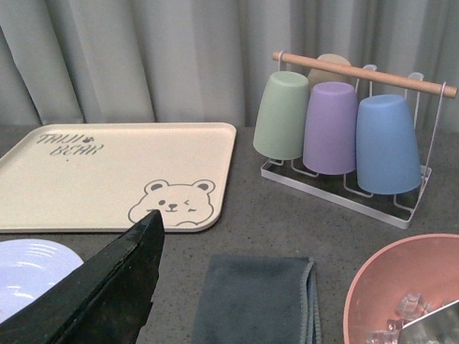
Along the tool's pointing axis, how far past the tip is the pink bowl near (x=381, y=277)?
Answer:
5.6 in
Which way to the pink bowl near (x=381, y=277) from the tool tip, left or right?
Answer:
right
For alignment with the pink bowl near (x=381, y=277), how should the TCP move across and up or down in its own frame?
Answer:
3.2 in to the right, then 7.8 in down
